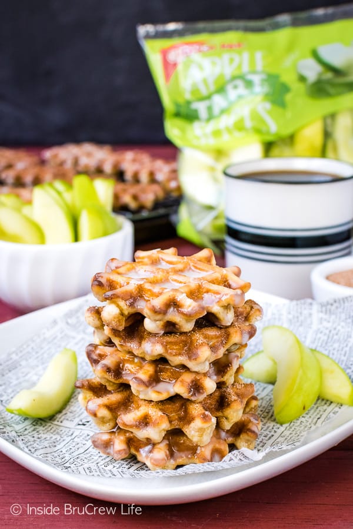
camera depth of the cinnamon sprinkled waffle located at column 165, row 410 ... 18.9 in.
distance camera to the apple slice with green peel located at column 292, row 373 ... 20.4 in.
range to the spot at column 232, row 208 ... 27.7 in.
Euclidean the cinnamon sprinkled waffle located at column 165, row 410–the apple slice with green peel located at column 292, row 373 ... 3.1 in.
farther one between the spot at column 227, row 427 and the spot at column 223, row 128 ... The spot at column 223, row 128.
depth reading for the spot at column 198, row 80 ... 30.5 in.
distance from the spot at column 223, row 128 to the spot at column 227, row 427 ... 13.2 in.
